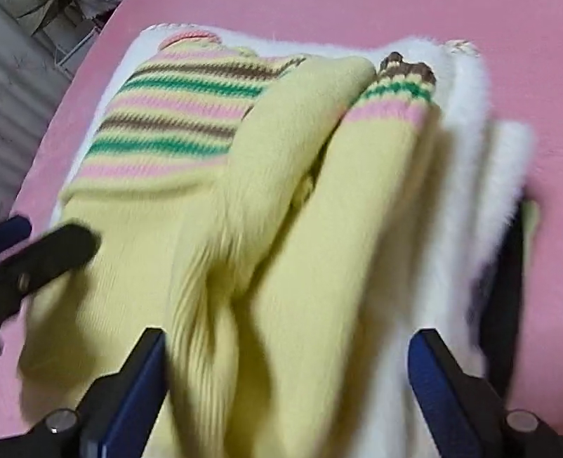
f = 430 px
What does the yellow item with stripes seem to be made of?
Knitted yarn

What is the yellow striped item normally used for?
It is worn as clothing to keep warm.

Tell me the distance from the viewpoint to the white garment at <471, 160>.
18.3 centimeters.

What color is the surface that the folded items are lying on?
Pink

